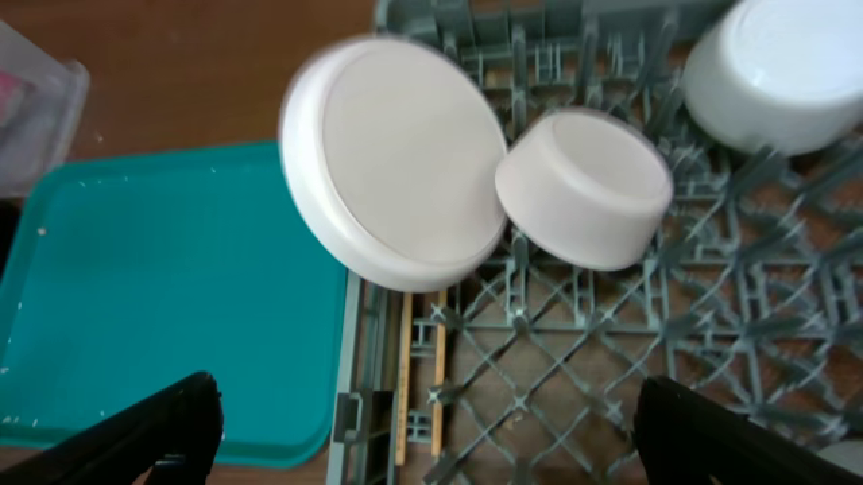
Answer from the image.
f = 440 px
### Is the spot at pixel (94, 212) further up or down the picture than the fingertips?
Up

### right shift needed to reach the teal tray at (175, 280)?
No

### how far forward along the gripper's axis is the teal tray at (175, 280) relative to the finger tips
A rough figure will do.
Approx. 0.32 m

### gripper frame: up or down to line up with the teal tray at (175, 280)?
Down

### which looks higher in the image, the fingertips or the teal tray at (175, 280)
The teal tray at (175, 280)

